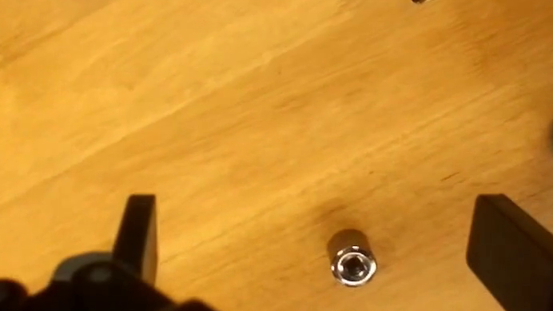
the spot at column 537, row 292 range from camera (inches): 5.4
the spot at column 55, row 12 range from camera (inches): 13.9
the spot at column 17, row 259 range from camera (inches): 15.6
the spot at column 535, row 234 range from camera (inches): 5.5
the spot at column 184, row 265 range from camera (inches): 15.5
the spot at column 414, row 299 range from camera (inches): 15.5
